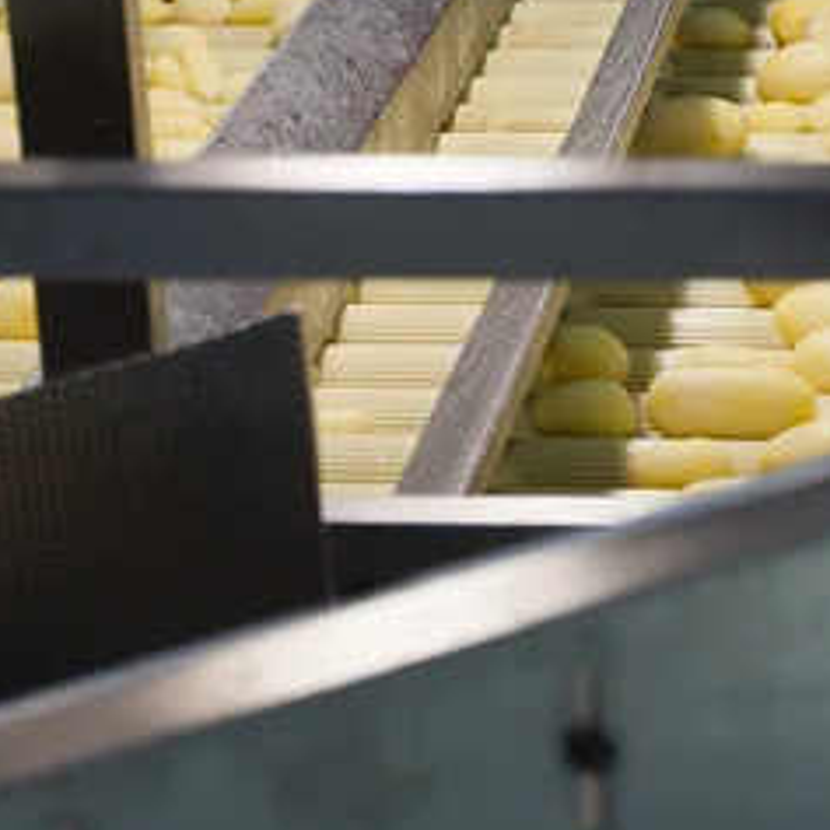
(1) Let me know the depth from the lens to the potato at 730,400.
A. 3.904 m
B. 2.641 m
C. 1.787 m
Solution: B
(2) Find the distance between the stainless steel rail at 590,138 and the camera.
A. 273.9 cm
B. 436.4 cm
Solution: A
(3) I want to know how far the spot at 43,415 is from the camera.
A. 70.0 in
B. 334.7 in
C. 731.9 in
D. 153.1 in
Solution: A
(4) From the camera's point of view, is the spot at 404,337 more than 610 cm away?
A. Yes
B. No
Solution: B
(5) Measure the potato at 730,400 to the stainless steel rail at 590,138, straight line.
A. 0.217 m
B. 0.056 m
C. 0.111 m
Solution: A
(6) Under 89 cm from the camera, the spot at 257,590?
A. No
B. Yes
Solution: A
